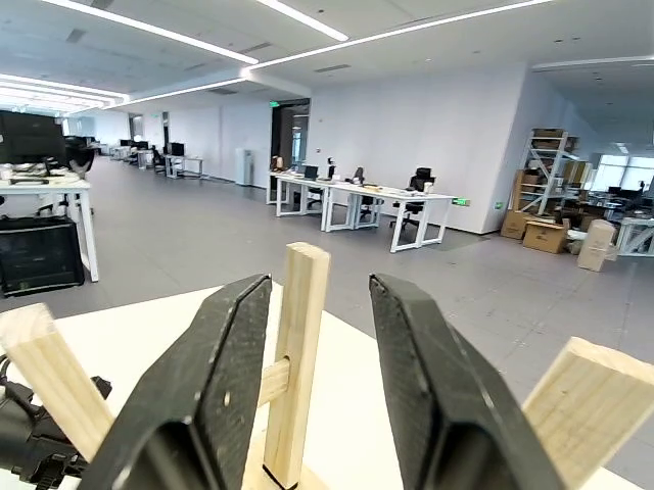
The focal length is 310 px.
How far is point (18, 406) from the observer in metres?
0.219

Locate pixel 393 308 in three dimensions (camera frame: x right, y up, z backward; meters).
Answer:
(0.017, -0.011, -0.074)

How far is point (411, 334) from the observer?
6.4 cm

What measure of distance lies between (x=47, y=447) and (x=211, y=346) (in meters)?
0.257

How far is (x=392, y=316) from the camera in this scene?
0.075 metres

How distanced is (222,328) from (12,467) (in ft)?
0.899

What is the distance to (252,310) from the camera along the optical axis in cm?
8.1

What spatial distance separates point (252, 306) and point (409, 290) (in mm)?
40

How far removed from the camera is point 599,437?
104 mm

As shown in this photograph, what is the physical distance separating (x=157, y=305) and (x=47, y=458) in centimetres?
39.3

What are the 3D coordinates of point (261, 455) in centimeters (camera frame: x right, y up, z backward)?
(-5.7, -17.6, -28.6)

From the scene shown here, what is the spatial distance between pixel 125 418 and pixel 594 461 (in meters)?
0.145

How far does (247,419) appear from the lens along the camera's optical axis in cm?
7.4

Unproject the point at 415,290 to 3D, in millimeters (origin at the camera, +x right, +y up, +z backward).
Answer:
(23, -6, -78)

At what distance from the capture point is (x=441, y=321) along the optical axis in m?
0.067

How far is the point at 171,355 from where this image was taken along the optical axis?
61 mm

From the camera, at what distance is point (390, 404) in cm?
7.4
